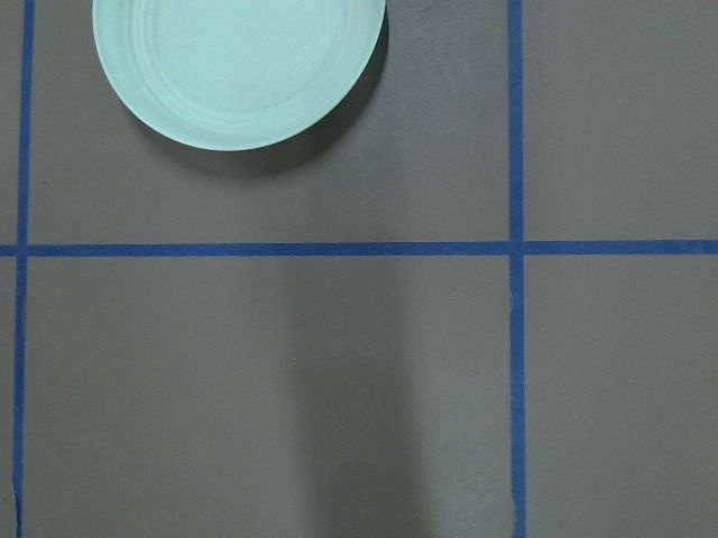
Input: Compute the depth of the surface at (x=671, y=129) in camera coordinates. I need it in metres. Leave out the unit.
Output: 0.368
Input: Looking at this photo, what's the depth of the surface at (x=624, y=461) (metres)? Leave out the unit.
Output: 0.370
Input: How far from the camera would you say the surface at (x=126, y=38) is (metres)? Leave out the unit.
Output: 0.413
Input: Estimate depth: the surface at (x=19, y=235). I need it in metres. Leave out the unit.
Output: 0.440
